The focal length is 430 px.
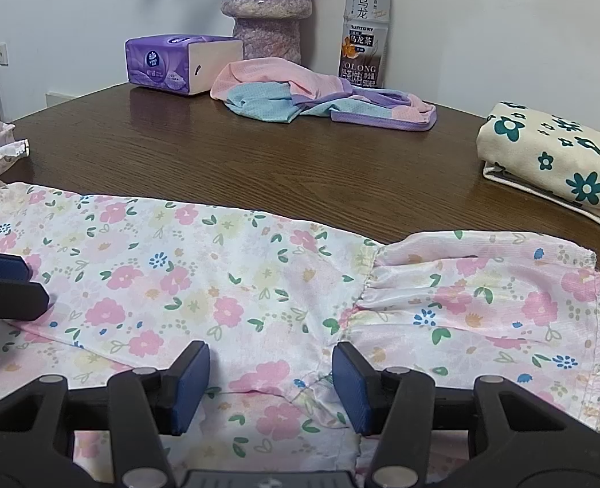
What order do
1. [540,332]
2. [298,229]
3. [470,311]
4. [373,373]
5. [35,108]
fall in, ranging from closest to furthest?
[373,373], [540,332], [470,311], [298,229], [35,108]

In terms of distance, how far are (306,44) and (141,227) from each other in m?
0.534

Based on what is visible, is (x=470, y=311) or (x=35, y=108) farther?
(x=35, y=108)

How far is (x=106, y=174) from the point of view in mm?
310

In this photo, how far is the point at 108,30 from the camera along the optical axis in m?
0.875

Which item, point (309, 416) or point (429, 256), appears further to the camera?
point (429, 256)

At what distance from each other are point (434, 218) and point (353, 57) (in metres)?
0.348

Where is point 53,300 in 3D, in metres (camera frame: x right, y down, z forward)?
(-0.119, 0.027, 0.182)

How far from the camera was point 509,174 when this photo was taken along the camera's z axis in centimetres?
34.7

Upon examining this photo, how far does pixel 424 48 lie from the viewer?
551mm

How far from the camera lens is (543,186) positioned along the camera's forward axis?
32.2 centimetres

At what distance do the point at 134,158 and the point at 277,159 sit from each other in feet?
0.396

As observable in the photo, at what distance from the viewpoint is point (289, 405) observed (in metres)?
0.146

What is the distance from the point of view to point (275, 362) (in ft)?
0.534

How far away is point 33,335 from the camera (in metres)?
0.165

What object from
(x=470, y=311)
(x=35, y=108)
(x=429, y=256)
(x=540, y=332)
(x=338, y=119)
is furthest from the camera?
(x=35, y=108)

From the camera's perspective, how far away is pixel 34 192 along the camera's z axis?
0.250 meters

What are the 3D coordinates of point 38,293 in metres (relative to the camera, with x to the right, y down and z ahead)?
(-0.121, 0.023, 0.172)

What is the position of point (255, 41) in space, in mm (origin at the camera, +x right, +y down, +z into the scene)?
(-60, -290, 562)

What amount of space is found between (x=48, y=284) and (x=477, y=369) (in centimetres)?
19.6

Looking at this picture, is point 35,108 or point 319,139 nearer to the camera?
point 319,139

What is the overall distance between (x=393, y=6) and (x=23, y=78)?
51.73 inches

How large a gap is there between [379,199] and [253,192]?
89 millimetres
